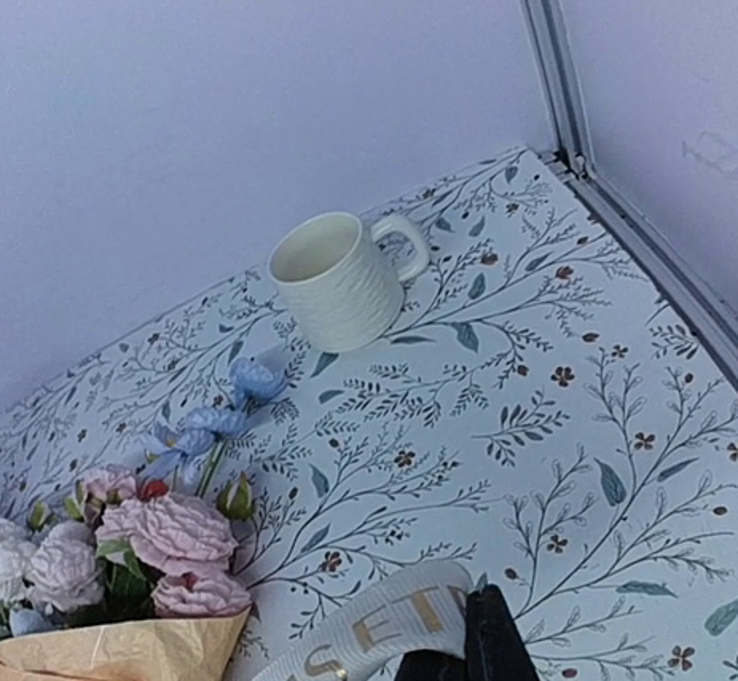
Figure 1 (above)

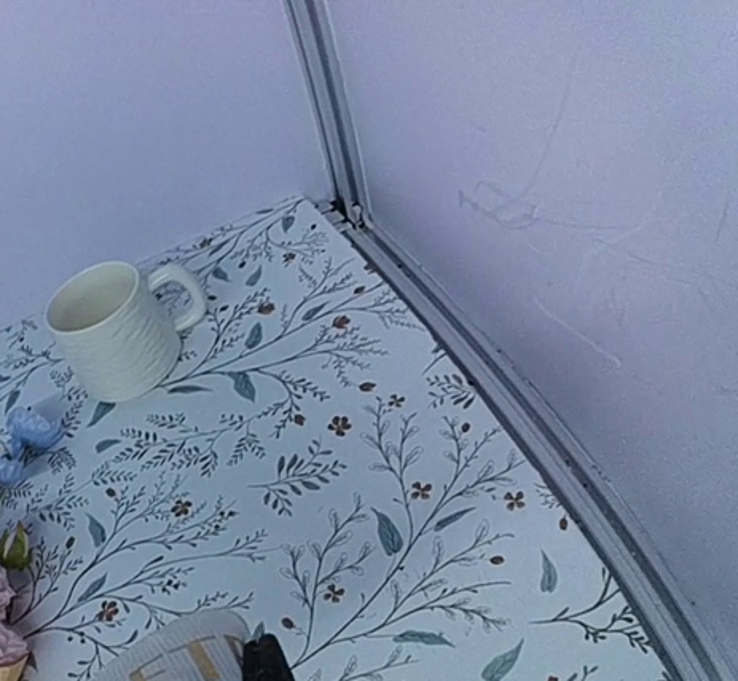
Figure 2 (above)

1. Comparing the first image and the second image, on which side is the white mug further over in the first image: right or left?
Right.
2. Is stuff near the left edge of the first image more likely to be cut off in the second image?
Yes.
